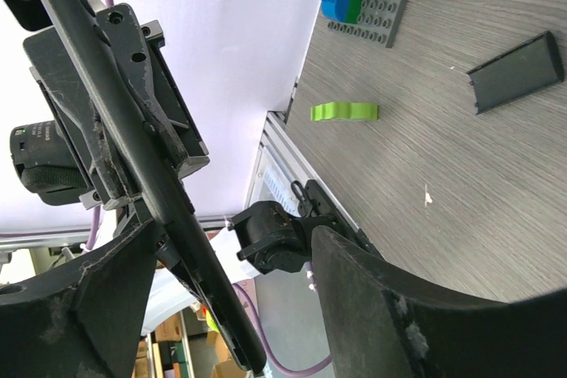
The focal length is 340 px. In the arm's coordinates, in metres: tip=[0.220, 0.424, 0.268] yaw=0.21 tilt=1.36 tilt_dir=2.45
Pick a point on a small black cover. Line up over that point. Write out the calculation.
Small black cover: pixel (525, 70)
Where the gripper would land: right of the picture
Gap right in the picture ~ -0.029 m
Gap up in the picture ~ 0.107 m
Picture right, in the arm's axes = (cos(yaw), sin(yaw)) = (cos(0.21), sin(0.21)) = (0.978, 0.208)
Picture up, in the arm's axes = (-sin(yaw), cos(yaw)) = (-0.208, 0.978)
Move = gap right * picture right + gap up * picture up = -0.029 * (0.978, 0.208) + 0.107 * (-0.208, 0.978) = (-0.051, 0.099) m
New position = tip + move = (0.220, 0.424) + (-0.051, 0.099) = (0.169, 0.523) m
Distance to move = sqrt((-0.051)**2 + 0.099**2) = 0.111 m
Lined up already (within 0.02 m)? 0.111 >= 0.02, so no
